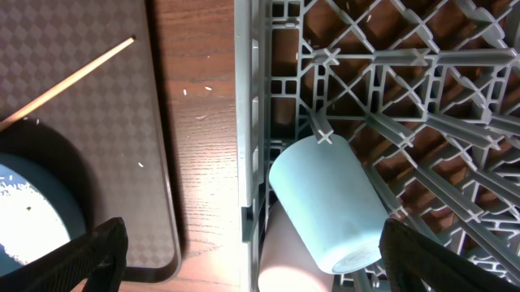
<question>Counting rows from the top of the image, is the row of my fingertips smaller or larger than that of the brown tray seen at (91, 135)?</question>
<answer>Larger</answer>
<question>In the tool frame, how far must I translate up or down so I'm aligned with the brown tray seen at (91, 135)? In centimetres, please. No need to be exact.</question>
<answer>Down 4 centimetres</answer>
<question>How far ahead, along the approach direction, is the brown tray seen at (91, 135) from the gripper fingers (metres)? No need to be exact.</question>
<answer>0.21 metres</answer>
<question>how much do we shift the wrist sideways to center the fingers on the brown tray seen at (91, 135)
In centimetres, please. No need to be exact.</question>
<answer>Left 19 centimetres</answer>
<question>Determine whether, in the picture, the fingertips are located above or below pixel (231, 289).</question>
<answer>Above</answer>
